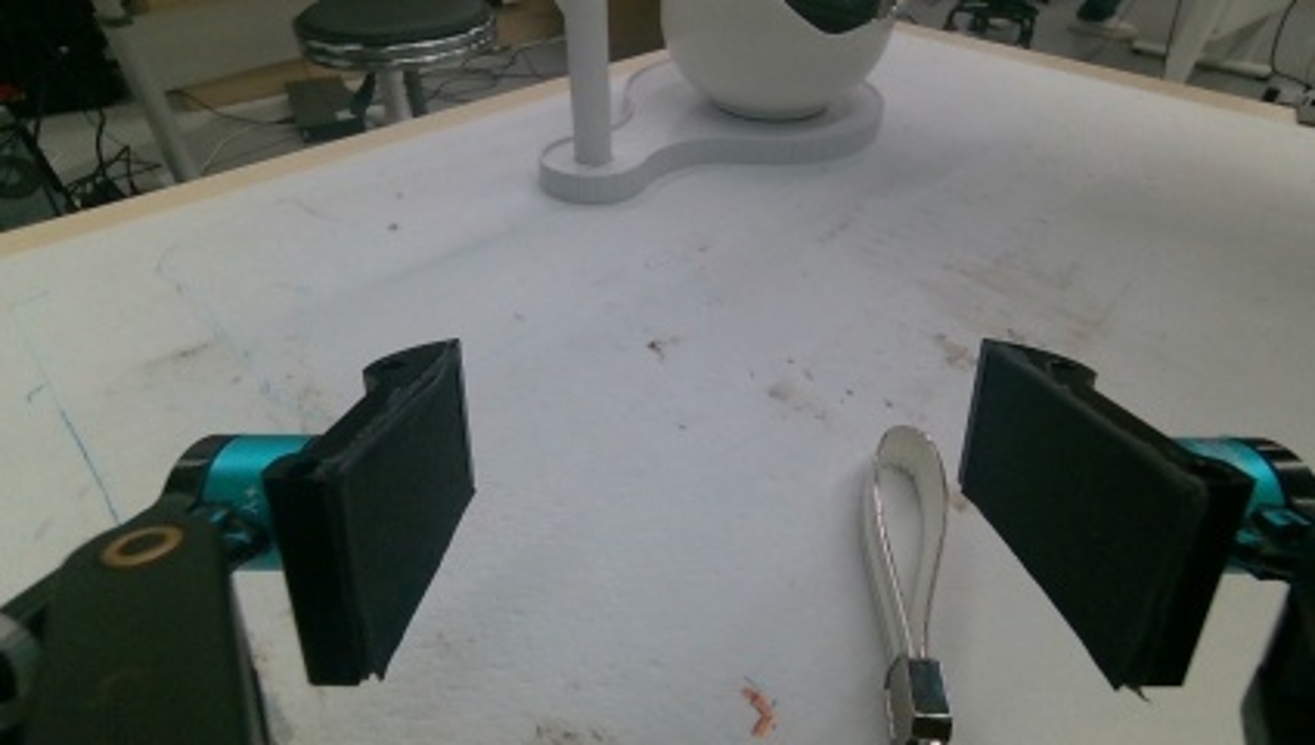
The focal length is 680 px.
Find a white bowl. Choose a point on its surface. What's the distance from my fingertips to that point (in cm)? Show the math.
Where the fingertips would meet: at (715, 417), depth ≈ 11.4 cm
White bowl: at (770, 66), depth ≈ 36.2 cm
Forward = object depth − fingertip depth = 36.2 − 11.4 = 24.8 cm
Right of the fingertips ≈ 5.1 cm
Down from the fingertips ≈ -17.2 cm
Straight-line distance = √(forward² + right² + down²) = √(24.8² + 5.1² + (-17.2)²) = 30.6 cm
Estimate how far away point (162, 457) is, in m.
0.216
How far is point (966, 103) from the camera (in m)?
0.477
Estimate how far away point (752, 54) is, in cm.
35.9
